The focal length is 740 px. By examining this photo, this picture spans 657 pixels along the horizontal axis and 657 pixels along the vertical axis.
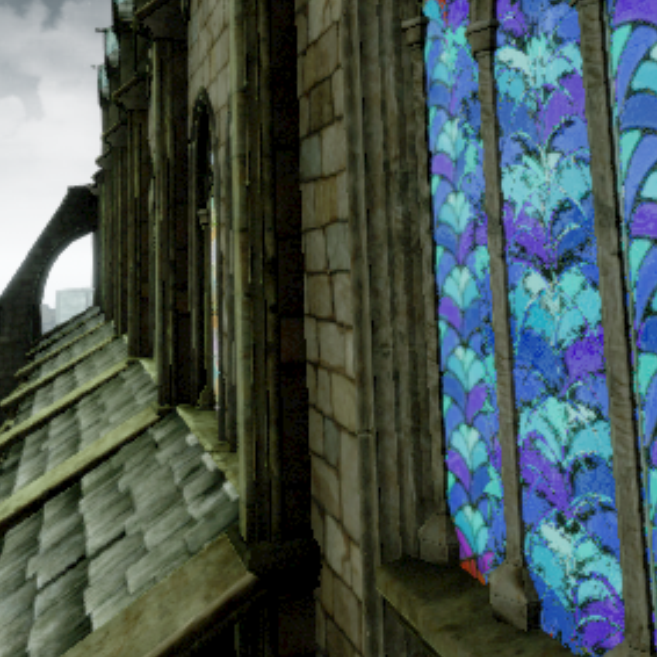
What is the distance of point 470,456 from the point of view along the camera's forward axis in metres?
5.40

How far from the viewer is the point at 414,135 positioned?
486 cm

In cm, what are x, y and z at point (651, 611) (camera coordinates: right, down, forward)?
(133, 111, 334)

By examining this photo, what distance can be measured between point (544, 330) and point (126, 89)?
1356cm

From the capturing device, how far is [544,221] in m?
6.17

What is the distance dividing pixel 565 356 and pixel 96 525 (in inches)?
918

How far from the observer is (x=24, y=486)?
12909 mm

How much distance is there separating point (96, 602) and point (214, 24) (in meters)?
6.59

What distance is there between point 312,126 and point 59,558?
5.84m

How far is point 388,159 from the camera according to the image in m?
4.94

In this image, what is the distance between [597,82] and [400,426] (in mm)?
2719

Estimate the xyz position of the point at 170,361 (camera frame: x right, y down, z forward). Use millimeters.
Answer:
(-2389, 379, 11813)

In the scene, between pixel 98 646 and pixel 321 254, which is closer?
pixel 321 254

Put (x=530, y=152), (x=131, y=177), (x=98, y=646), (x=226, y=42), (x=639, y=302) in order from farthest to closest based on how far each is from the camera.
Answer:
(x=639, y=302)
(x=131, y=177)
(x=226, y=42)
(x=98, y=646)
(x=530, y=152)

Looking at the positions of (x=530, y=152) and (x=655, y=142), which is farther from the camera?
(x=655, y=142)

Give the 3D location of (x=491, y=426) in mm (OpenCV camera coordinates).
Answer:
(1182, 645, 5604)

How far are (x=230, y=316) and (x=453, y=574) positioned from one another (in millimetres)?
4701

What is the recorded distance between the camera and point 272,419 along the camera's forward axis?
612 centimetres

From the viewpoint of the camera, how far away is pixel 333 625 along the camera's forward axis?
599 centimetres

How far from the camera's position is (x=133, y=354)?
1760cm

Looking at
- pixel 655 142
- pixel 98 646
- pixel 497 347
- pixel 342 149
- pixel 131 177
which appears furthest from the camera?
pixel 655 142

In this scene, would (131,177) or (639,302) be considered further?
(639,302)

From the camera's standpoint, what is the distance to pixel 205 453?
911cm
